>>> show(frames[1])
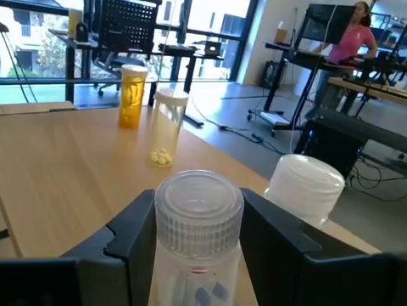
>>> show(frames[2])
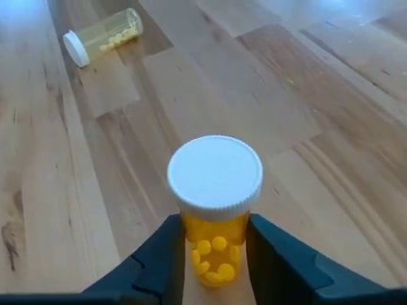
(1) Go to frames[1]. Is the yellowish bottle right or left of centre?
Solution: Left
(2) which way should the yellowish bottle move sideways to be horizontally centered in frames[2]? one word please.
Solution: Right
